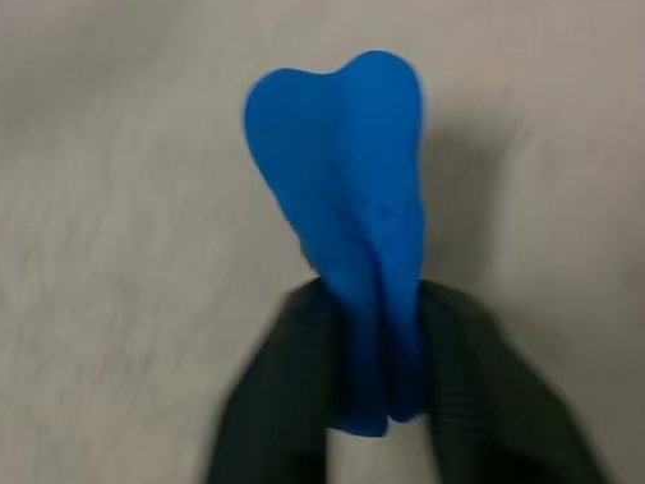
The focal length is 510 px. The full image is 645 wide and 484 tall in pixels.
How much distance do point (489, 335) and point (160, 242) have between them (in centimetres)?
11.6

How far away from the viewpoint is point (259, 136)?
0.096 m

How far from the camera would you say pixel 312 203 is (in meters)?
0.093

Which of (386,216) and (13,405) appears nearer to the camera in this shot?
(386,216)

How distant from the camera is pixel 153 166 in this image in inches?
6.58

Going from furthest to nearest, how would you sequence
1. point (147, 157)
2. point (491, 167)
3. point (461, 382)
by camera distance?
point (147, 157), point (491, 167), point (461, 382)

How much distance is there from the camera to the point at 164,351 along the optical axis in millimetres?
154

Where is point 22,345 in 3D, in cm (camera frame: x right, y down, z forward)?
(-9.9, 3.4, 16.3)

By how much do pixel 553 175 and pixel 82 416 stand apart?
154mm

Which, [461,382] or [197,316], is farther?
[197,316]

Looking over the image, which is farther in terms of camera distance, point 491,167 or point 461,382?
point 491,167

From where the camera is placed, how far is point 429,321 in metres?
0.079

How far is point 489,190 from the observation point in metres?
0.134

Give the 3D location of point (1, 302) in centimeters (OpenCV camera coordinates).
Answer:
(-10.9, 2.0, 16.8)

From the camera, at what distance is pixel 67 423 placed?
0.506 feet

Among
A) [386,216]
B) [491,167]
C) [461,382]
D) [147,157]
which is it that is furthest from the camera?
[147,157]

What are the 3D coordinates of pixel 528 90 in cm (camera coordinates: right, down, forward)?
(5.7, -4.2, 14.0)

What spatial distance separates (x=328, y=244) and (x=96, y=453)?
11.2cm

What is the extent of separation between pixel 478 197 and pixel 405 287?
0.056m

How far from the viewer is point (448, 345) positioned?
74 mm

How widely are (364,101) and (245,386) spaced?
0.189 feet

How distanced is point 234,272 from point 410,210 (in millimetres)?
75

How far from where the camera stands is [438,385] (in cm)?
7.2
